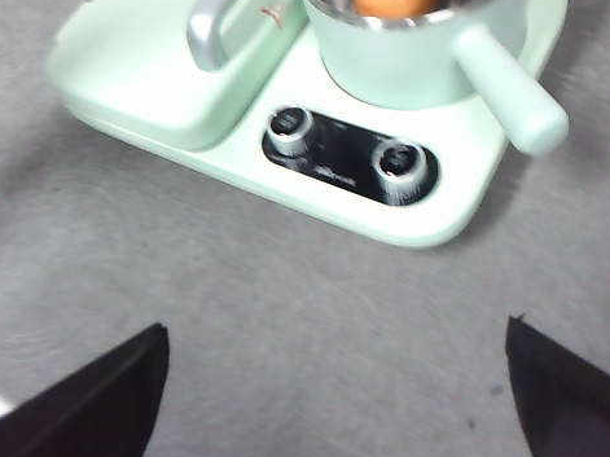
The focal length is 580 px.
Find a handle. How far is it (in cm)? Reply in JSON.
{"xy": [531, 118], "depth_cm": 31.3}
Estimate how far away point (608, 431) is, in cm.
8.3
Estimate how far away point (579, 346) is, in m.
0.366
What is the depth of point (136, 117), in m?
0.420
